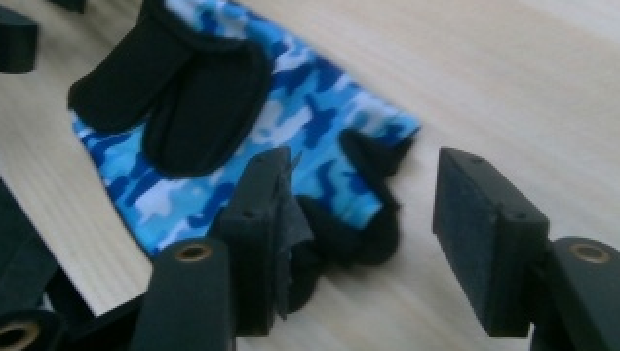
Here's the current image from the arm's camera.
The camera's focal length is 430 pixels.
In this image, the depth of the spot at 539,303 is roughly 7 centimetres.
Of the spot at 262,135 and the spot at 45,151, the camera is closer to the spot at 262,135.
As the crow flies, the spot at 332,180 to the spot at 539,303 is 7 centimetres.
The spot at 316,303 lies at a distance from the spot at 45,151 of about 14 centimetres.
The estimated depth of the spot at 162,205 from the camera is 14 centimetres.
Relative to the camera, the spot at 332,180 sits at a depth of 13 centimetres.
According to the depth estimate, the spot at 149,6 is 14 centimetres from the camera.
